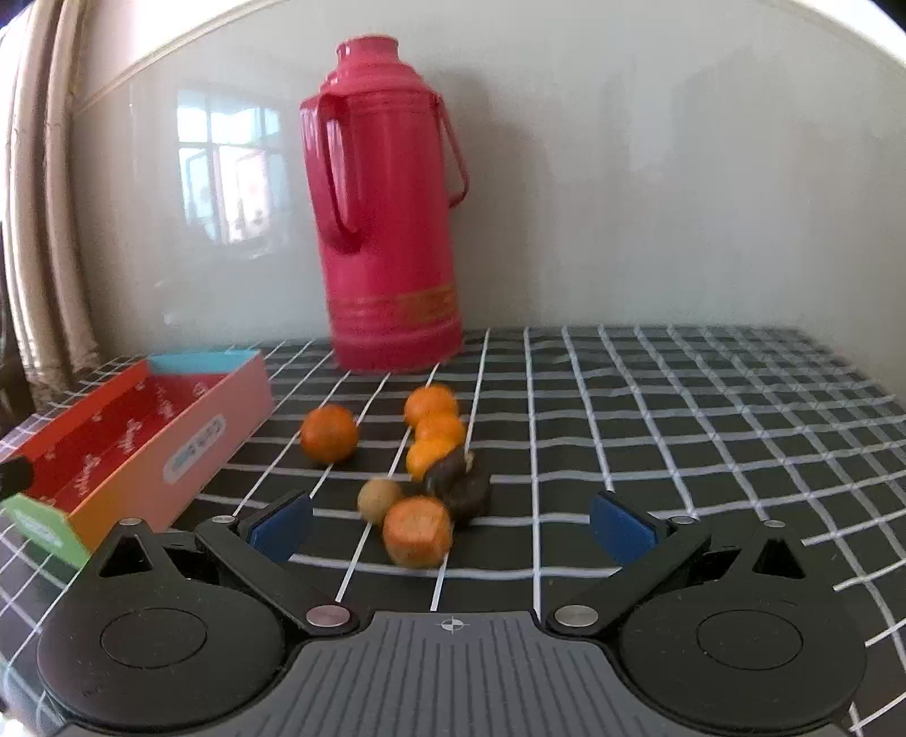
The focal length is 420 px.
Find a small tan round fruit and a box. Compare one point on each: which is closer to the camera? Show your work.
Small tan round fruit: at (379, 495), depth ~ 21.4 cm
Box: at (92, 446), depth ~ 28.4 cm
Depths: 21.4 < 28.4
Answer: small tan round fruit
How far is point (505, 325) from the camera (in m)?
0.525
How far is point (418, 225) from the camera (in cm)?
37.3
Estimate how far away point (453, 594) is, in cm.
17.5
